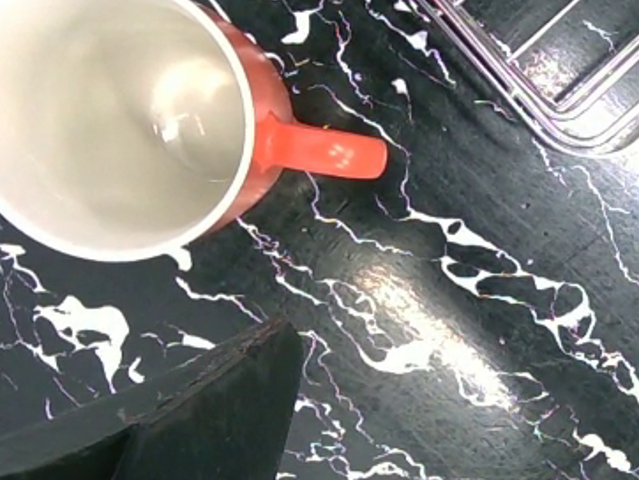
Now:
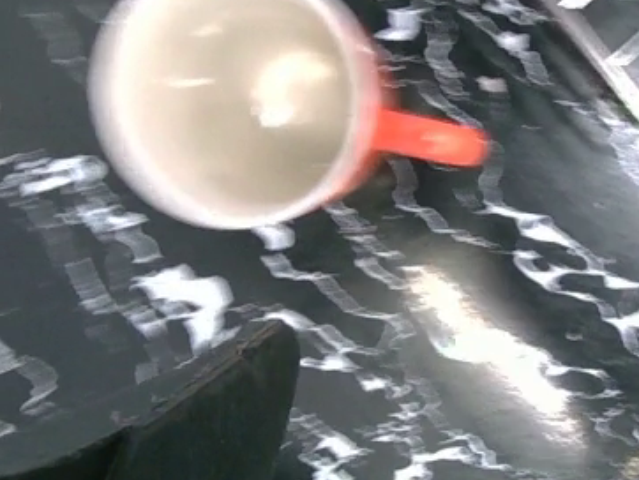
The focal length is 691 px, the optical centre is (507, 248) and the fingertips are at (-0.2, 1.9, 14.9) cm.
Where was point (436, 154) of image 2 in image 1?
[339, 165]
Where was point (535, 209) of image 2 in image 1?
[456, 213]
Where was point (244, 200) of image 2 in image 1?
[136, 227]
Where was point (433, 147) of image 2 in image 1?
[334, 157]
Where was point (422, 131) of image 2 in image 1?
[322, 141]
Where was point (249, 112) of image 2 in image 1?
[139, 131]
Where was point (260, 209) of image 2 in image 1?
[153, 236]
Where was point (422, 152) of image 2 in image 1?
[324, 163]
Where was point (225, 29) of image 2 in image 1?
[103, 43]
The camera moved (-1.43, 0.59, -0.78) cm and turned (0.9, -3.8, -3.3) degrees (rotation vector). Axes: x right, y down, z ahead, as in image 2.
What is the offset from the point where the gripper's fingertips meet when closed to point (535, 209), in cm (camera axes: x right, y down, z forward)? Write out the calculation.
In image 1: (456, 213)
Lens distortion: small
Without the rotation = (456, 213) rotated by (-0.9, 3.8, 3.3) degrees = (504, 222)
Shift in x = 504 - 535 = -31 px
Pixels from centre = 504 - 507 = -3 px
Depth = (focal length · move right - pixels from centre · move ahead) / shift = (691 · (-1.43) - (-3) · (-0.78)) / (-31) = (-988.13 - 2.34) / (-31) = -990.47 / (-31) = 32.0 cm
Right of the camera = (x - centre x) · depth / focal length = (535 - 507) · 32.0 / 691 = 1.3 cm
Down from the camera = (y - centre y) · depth / focal length = (209 - 248) · 32.0 / 691 = -1.8 cm
From the fingertips = (right, down, depth) - fingertips = (1.3, -1.8, 32.0) - (-0.2, 1.9, 14.9) = (1.5, -3.7, 17.1) cm
Between the fingers? no
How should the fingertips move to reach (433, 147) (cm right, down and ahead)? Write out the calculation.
In image 1: (334, 157)
Lens distortion: small
Without the rotation = (334, 157) rotated by (-0.9, 3.8, 3.3) degrees = (387, 161)
Shift in x = 387 - 433 = -46 px
Pixels from centre = 387 - 507 = -120 px
Depth = (focal length · move right - pixels from centre · move ahead) / shift = (691 · (-1.43) - (-120) · (-0.78)) / (-46) = (-988.13 - 93.6) / (-46) = -1081.73 / (-46) = 23.5 cm
Right of the camera = (x - centre x) · depth / focal length = (433 - 507) · 23.5 / 691 = -2.5 cm
Down from the camera = (y - centre y) · depth / focal length = (147 - 248) · 23.5 / 691 = -3.4 cm
From the fingertips = (right, down, depth) - fingertips = (-2.5, -3.4, 23.5) - (-0.2, 1.9, 14.9) = (-2.3, -5.3, 8.6) cm
Between the fingers? no
